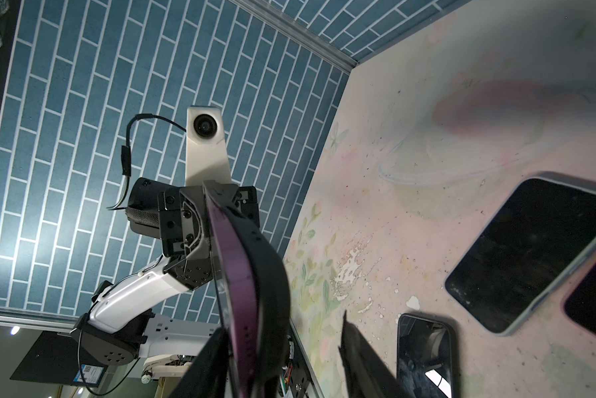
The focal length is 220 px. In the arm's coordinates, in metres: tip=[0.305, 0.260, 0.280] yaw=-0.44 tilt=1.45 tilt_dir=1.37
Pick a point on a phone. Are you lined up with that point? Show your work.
Phone: at (426, 361)
Going straight down, the gripper lands at: (577, 393)
Error right in the picture ≈ -0.113 m
Error up in the picture ≈ 0.050 m
Picture right, in the arm's axes = (cos(yaw), sin(yaw)) = (cos(-0.44), sin(-0.44)) = (0.905, -0.426)
Picture up, in the arm's axes = (-sin(yaw), cos(yaw)) = (0.426, 0.905)
Move = error right × picture right + error up × picture up = -0.113 × (0.905, -0.426) + 0.050 × (0.426, 0.905) = (-0.081, 0.093) m
Goal = tip + move = (0.305, 0.260) + (-0.081, 0.093) = (0.224, 0.353) m
Length of the move = √((-0.081)² + 0.093²) = 0.123 m
Lined up (within 0.02 m)? 0.123 ≥ 0.02, so no
